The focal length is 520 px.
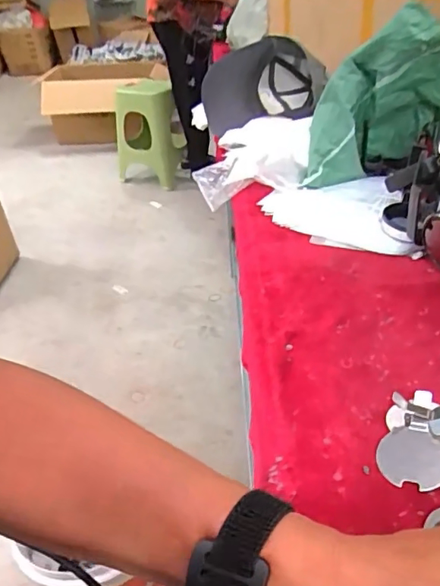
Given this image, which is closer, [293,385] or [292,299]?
[293,385]

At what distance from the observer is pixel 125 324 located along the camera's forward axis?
1.675 m

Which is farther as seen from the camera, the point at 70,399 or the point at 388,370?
the point at 388,370

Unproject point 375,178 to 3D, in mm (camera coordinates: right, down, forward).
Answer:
(233, -171, 781)

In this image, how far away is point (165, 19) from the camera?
7.133ft

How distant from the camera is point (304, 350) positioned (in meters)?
0.474

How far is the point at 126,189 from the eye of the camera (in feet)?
8.329

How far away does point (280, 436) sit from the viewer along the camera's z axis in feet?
1.306

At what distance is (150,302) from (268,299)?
1163 millimetres

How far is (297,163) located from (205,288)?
38.78 inches

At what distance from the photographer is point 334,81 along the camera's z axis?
2.463 feet

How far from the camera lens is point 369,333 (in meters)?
0.494

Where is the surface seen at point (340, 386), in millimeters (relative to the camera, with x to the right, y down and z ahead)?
(104, 81, 438)

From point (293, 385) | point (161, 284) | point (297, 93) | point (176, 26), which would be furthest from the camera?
point (176, 26)

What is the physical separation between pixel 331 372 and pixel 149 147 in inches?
86.03

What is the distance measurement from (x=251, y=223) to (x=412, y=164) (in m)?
0.226

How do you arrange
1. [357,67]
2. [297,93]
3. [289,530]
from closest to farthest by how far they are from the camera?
[289,530] < [357,67] < [297,93]

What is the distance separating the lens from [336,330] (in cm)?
49.8

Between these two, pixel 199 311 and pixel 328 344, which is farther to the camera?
pixel 199 311

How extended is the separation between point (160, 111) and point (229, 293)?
109.1cm

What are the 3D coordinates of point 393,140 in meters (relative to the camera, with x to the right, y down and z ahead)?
(0.270, -0.236, 0.813)

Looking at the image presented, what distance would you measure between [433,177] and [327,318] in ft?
1.050

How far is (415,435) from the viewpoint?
37.9 cm
